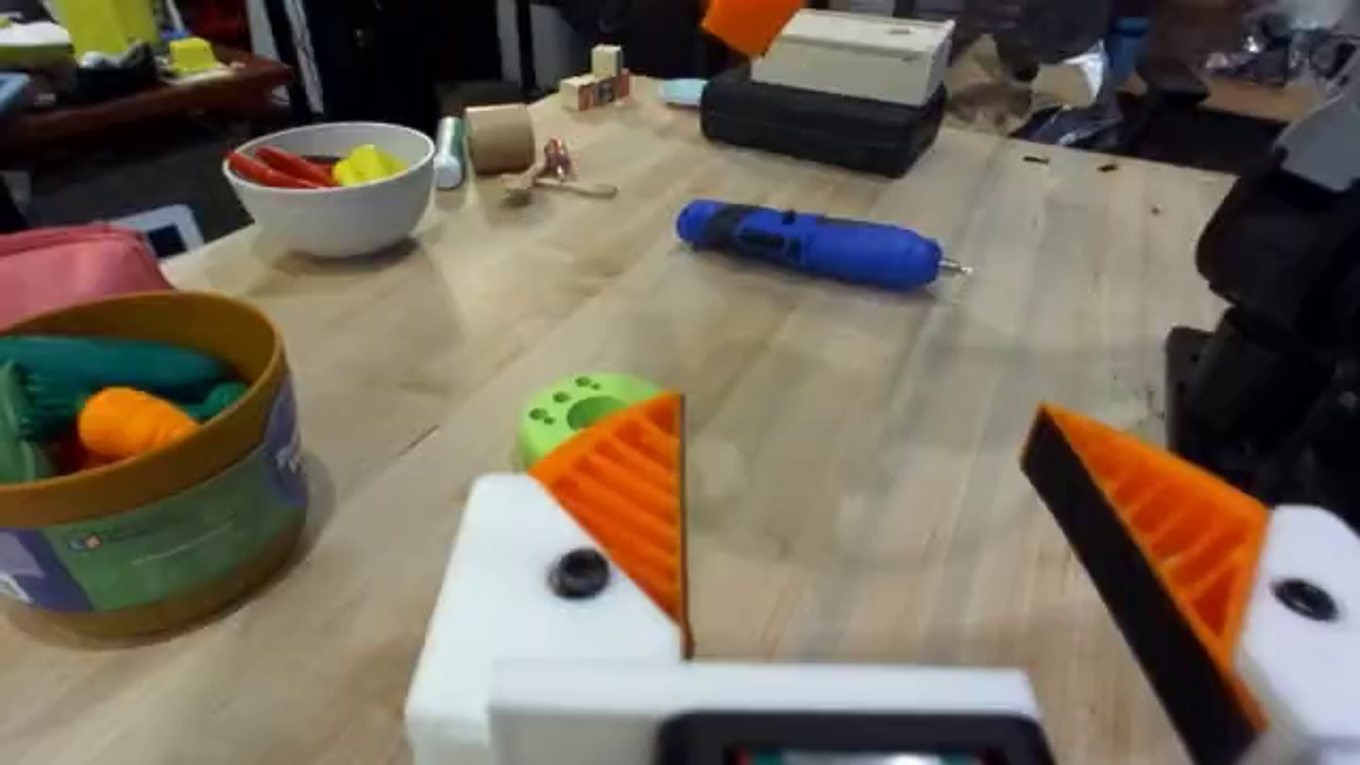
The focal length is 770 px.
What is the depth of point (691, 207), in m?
0.619
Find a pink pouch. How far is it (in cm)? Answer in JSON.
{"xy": [77, 264], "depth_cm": 44.7}
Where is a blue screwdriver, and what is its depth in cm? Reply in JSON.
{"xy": [853, 251], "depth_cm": 57.0}
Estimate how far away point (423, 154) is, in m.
0.635
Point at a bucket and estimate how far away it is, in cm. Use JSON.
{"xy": [143, 540], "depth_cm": 29.1}
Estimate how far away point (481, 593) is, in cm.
12.8
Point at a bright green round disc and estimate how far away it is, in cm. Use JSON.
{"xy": [583, 396], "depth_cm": 43.7}
